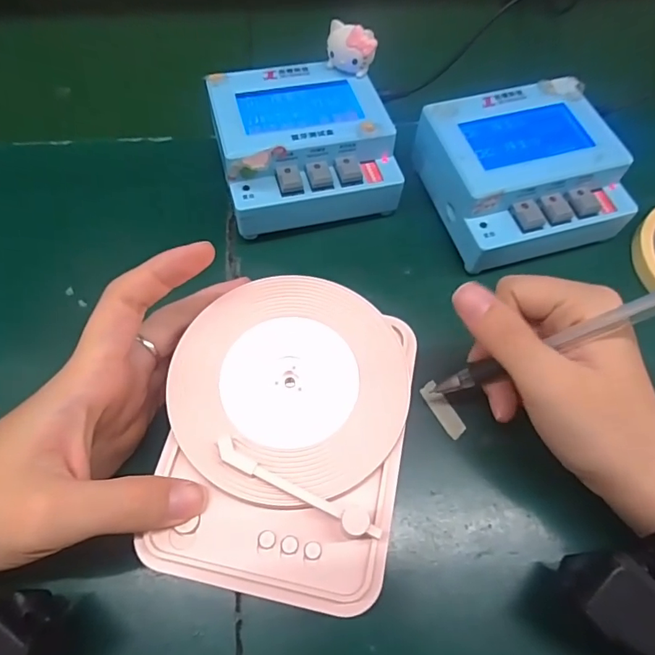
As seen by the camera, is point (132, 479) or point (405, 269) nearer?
point (132, 479)

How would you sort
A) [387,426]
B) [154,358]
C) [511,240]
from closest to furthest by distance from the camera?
[387,426] → [154,358] → [511,240]

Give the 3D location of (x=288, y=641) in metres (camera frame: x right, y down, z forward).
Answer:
(-0.017, 0.135, 0.207)

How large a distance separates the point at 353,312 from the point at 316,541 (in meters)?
0.097

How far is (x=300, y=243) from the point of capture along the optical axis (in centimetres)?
30.5

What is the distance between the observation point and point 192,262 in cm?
19.6

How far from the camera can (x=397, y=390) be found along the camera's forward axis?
0.205 meters

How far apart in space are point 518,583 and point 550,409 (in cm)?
8.7

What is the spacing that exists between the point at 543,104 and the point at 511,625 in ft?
0.931

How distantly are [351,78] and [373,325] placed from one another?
17.7cm

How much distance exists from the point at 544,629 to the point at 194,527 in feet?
0.516

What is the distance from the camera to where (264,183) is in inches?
10.92

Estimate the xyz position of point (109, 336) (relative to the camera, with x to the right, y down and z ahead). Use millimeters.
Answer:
(-85, 3, 187)

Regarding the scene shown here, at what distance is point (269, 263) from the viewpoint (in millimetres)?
296

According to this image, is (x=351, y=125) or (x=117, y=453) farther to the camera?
(x=351, y=125)

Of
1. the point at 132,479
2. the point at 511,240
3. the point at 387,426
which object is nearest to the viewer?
the point at 132,479

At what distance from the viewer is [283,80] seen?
301 mm

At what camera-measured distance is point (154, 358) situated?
0.720 ft

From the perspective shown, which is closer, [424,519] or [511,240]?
[424,519]

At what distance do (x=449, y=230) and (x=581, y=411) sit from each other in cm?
14.4

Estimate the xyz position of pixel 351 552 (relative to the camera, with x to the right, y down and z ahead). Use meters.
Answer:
(0.009, 0.085, 0.182)

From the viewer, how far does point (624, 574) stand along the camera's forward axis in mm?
178

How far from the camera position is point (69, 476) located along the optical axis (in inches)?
6.91
